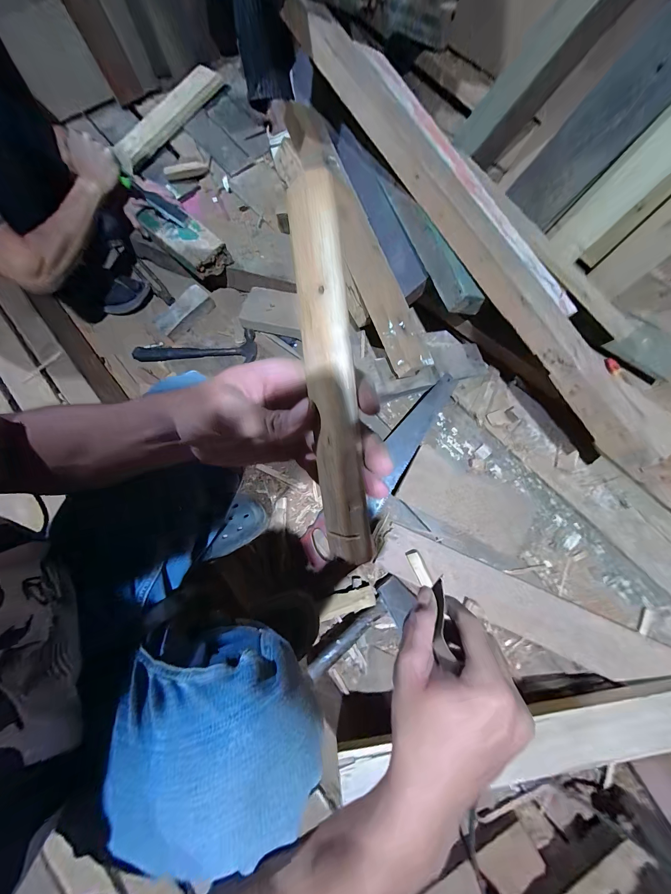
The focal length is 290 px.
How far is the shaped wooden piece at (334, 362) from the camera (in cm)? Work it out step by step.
Edges: (299, 102), (351, 563)
Actual size ≈ 24.3 cm
Apparent size = √((351 − 299)² + (563 − 102)²) = 464 px
Distance = focal length × actual size ÷ apparent size = 290 × 24.3 ÷ 464 = 15.2 cm
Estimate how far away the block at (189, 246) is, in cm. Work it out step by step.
Edges: (141, 203), (222, 273)
Actual size ≈ 28.5 cm
Apparent size = √((222 − 141)² + (273 − 203)²) = 107 px
Distance = focal length × actual size ÷ apparent size = 290 × 28.5 ÷ 107 = 77.2 cm
